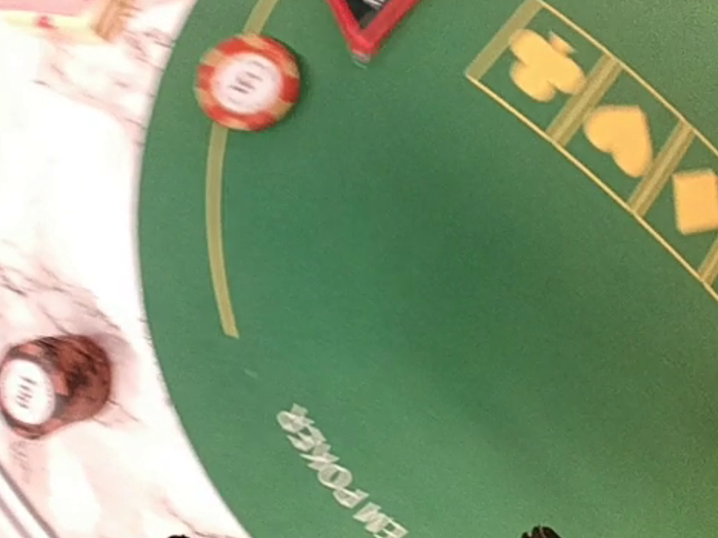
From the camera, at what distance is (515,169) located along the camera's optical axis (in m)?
0.207

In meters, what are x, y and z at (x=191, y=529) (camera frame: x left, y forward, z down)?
(0.075, 0.208, 0.115)

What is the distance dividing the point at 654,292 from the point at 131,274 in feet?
0.735

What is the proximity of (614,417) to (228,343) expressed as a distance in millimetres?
164

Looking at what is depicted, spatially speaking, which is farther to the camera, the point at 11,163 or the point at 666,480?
the point at 11,163

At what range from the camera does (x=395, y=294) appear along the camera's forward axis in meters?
0.207

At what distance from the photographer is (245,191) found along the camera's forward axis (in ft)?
0.697

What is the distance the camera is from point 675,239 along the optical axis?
0.660 ft

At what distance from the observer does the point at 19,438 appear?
21.5cm

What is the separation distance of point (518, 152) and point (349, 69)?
7.8 centimetres

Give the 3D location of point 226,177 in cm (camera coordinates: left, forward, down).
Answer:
(5.5, 21.3, -3.8)

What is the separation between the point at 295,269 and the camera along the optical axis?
0.209 metres

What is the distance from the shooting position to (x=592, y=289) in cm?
20.2

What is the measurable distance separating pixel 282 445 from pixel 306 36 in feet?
0.568

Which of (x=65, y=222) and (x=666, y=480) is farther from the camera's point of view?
(x=65, y=222)

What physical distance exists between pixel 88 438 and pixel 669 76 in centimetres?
31.5

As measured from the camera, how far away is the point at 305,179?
0.211 m

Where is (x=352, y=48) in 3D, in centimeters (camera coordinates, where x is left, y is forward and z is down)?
(0.2, 21.1, -9.3)

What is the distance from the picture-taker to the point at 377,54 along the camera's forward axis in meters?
0.212

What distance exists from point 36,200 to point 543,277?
23.2 cm
